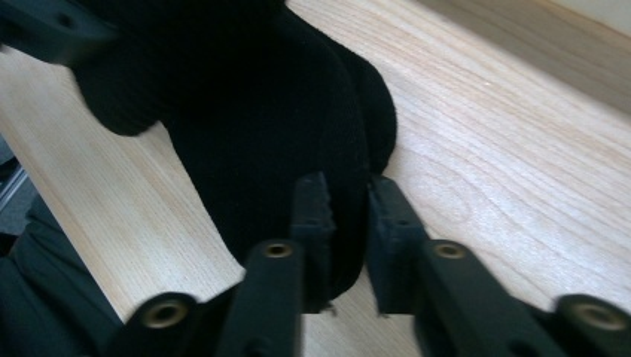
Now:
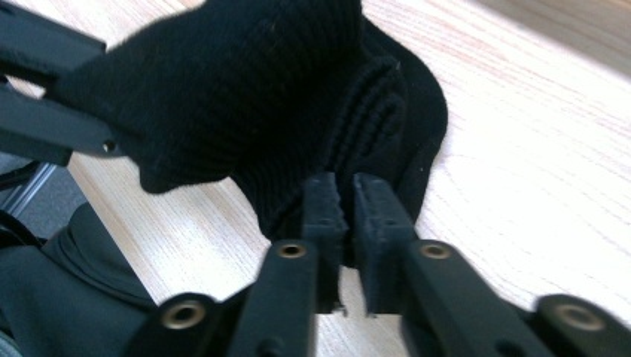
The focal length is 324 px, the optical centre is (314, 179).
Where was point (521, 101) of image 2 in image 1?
[443, 92]
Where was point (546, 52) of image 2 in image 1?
[467, 44]
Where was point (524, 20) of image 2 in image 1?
[448, 13]
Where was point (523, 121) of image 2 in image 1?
[443, 110]
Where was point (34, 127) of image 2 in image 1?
out of view
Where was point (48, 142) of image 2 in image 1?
moved
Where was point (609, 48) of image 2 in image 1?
[520, 41]
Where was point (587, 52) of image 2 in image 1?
[501, 45]
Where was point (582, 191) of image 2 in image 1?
[493, 176]
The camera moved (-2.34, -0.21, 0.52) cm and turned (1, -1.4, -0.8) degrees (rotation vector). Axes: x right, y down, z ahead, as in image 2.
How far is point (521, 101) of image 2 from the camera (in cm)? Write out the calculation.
Same point in image 1: (443, 92)
Lens distortion: small
With the camera's turn undone = (443, 92) rotated by (-1, 1.4, 0.8) degrees = (453, 99)
Parallax in x = 453 - 521 = -68 px
Pixels from centre = 453 - 314 = 139 px
Depth = (focal length · move right - pixels from centre · move ahead) / parallax = (324 · (-2.34) - 139 · 0.52) / (-68) = (-758.16 - 72.28) / (-68) = -830.44 / (-68) = 12.2 cm
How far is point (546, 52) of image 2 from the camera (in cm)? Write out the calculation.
Same point in image 1: (467, 44)
Lens distortion: small
With the camera's turn undone = (467, 44) rotated by (-1, 1.4, 0.8) degrees = (478, 51)
Parallax in x = 478 - 546 = -68 px
Pixels from centre = 478 - 314 = 164 px
Depth = (focal length · move right - pixels from centre · move ahead) / parallax = (324 · (-2.34) - 164 · 0.52) / (-68) = (-758.16 - 85.28) / (-68) = -843.44 / (-68) = 12.4 cm
